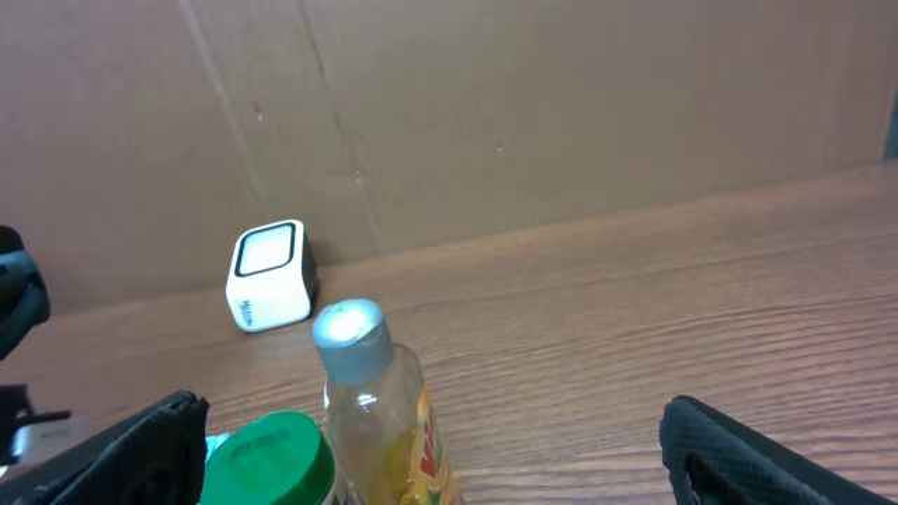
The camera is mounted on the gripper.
The lateral shift required before the jaws line up with the silver cap located at (x=351, y=334) is 4 centimetres to the left.
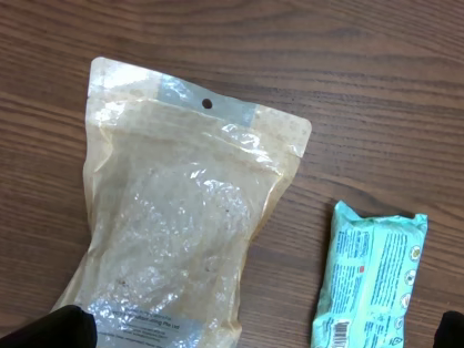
The lateral shift required before the jaws line up with the teal wipes pack located at (x=376, y=243) is 9 centimetres to the right.
